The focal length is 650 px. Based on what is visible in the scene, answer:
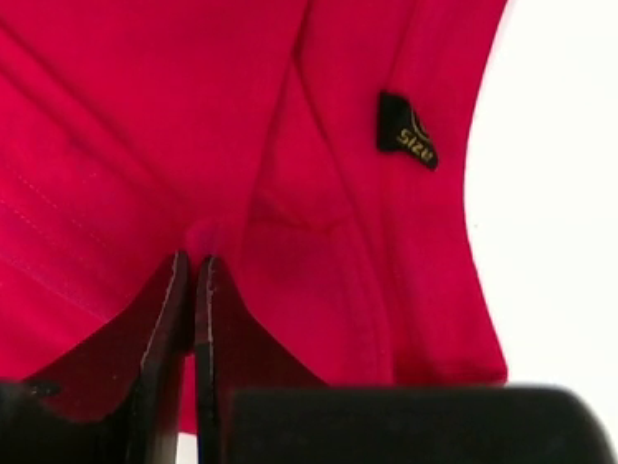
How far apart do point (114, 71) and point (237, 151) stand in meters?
0.04

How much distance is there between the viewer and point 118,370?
81 millimetres

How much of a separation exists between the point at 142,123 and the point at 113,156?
0.01 metres

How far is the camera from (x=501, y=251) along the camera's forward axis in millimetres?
192

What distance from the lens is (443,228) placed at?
0.18m

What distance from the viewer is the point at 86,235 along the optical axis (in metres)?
0.17

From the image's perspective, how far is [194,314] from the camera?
0.12m

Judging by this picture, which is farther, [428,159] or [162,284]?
[428,159]

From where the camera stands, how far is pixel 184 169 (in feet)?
0.56

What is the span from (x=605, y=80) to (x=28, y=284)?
0.17m

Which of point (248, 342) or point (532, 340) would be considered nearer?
point (248, 342)

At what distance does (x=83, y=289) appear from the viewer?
178 millimetres

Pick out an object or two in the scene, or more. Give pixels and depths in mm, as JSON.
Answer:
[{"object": "small black size label", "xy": [407, 131], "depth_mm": 170}]

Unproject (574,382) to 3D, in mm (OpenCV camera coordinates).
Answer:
(79, 45, 208)

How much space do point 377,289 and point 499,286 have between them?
37 mm

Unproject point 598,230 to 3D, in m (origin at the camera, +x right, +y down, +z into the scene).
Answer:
(0.079, -0.001, 0.189)

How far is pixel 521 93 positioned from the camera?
0.17 m

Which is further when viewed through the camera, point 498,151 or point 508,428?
point 498,151
